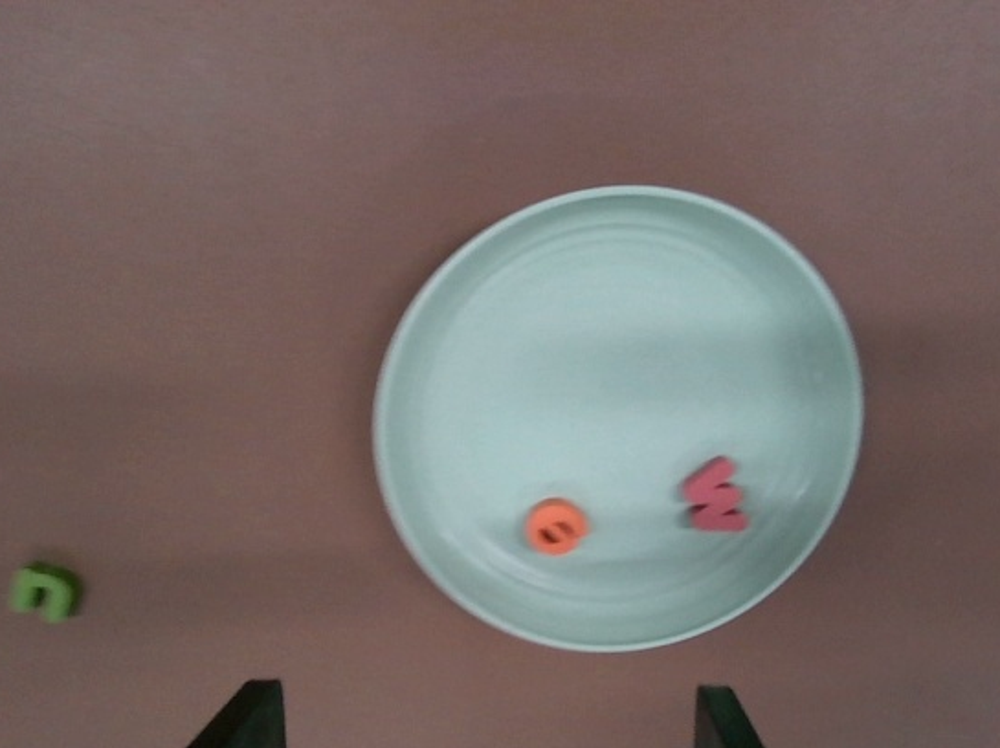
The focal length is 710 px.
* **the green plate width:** 197 millimetres
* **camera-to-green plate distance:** 296 millimetres
